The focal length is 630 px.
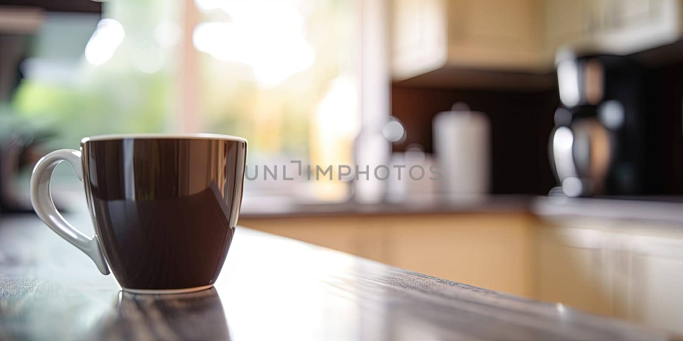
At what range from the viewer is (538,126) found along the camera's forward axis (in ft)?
10.9

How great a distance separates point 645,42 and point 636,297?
98 cm

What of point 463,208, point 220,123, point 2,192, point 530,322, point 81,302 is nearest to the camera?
point 530,322

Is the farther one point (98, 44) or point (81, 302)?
point (98, 44)

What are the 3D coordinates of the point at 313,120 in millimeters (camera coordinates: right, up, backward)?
(-139, 243, -3094)

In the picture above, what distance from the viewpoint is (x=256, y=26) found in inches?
118

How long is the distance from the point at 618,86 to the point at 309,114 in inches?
54.6

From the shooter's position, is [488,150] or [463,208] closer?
[463,208]

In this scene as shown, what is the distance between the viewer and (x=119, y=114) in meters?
2.82

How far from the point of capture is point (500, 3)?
2.92m

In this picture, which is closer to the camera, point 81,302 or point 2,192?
point 81,302

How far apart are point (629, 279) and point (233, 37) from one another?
1946 millimetres

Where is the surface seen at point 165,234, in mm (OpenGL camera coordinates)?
(-106, -39, -381)

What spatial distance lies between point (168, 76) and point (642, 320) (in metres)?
2.11

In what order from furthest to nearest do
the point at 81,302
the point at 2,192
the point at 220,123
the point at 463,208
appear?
the point at 220,123
the point at 463,208
the point at 2,192
the point at 81,302

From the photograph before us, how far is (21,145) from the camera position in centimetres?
185

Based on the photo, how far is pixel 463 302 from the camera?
0.32 m

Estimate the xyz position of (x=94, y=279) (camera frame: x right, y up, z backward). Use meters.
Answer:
(-0.17, -0.07, -0.43)

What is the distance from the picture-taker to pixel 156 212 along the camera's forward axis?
377 millimetres

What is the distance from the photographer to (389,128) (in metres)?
2.99

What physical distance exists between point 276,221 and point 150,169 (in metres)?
1.84

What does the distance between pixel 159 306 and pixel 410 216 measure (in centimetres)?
207

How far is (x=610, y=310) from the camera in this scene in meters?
2.17
